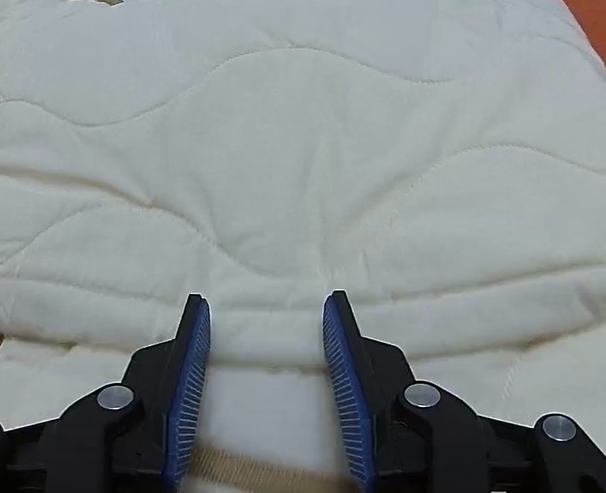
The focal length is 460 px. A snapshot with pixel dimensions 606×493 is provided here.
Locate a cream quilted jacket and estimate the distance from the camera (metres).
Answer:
(262, 157), 0.155 metres

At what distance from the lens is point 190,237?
0.138 meters

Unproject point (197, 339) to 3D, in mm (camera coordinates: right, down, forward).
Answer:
(-23, 21, 102)

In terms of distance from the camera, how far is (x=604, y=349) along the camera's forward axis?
113mm

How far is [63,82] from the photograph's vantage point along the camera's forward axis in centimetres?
17.7

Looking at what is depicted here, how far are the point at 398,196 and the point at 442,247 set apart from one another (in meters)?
0.023

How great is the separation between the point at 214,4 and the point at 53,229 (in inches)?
5.88

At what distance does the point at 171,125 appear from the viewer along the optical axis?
161 millimetres

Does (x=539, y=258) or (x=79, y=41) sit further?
(x=79, y=41)

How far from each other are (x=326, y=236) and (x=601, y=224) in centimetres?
9.4

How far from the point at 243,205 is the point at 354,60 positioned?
8.5 centimetres

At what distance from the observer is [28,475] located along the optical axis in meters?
0.062

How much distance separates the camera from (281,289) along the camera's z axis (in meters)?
0.129

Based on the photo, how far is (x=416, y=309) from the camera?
0.124 metres

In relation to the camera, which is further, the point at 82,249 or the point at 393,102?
the point at 393,102

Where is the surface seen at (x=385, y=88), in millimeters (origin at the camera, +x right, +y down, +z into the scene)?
(33, -61, 172)

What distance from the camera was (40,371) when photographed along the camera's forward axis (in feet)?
0.375

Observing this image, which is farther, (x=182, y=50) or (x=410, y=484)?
(x=182, y=50)
